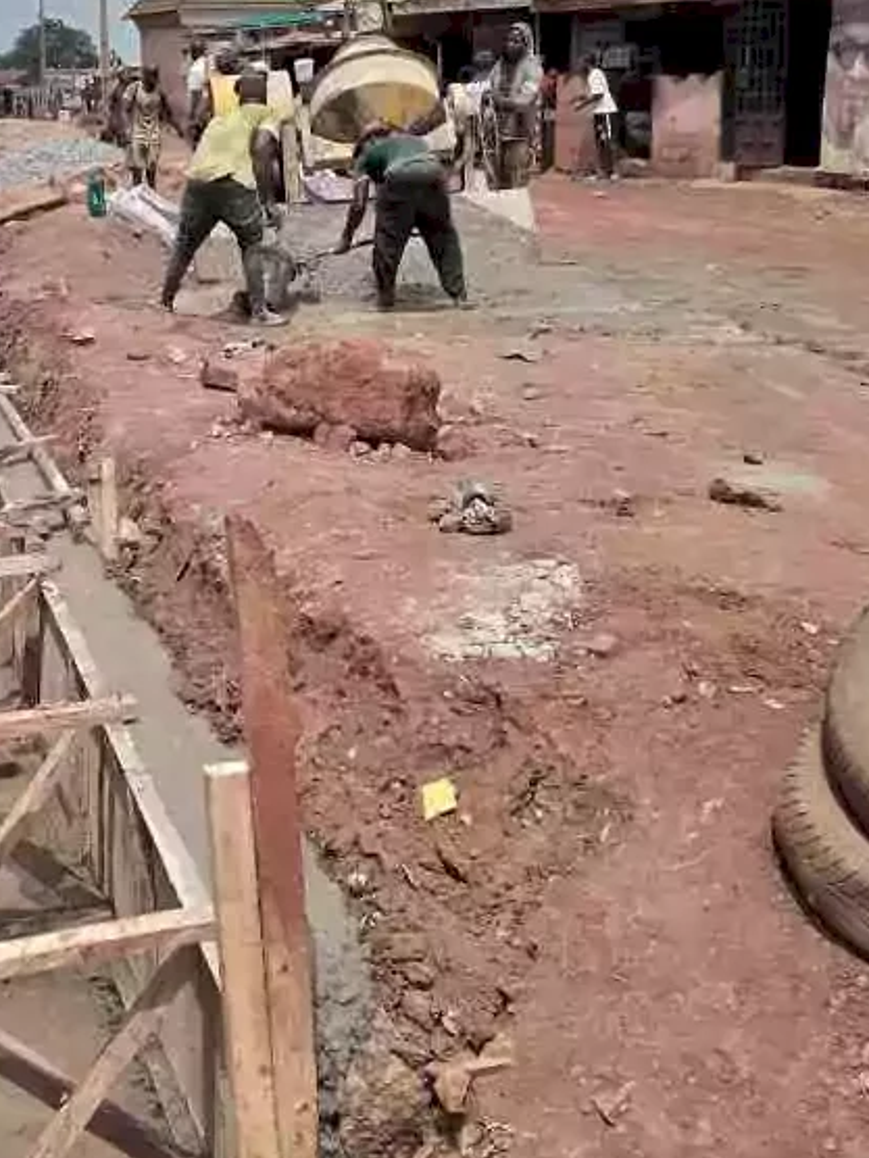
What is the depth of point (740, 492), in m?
6.207
